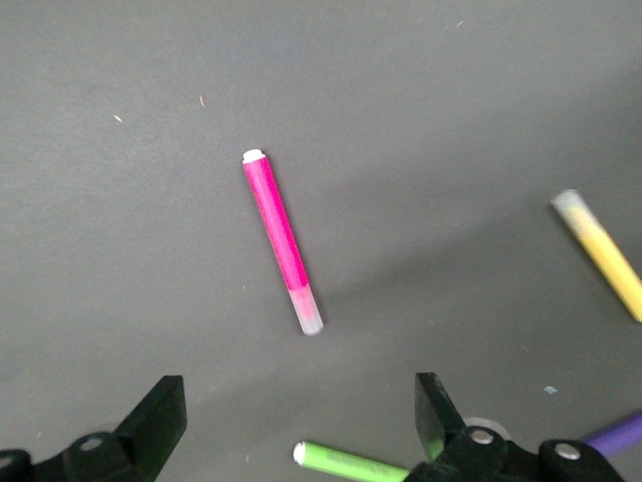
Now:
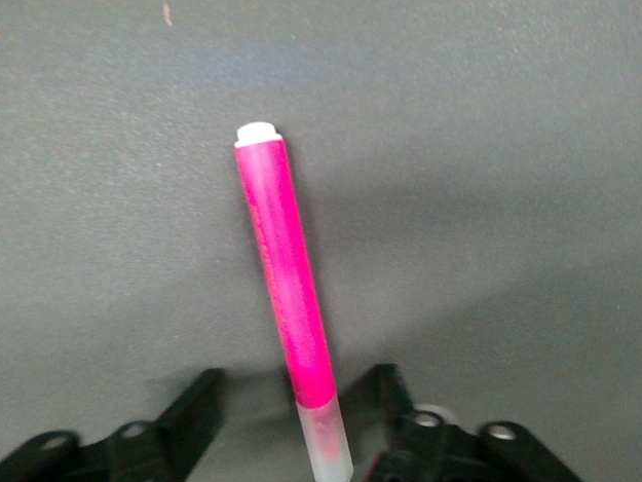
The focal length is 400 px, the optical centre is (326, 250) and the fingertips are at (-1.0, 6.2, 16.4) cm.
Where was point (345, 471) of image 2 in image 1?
[318, 325]
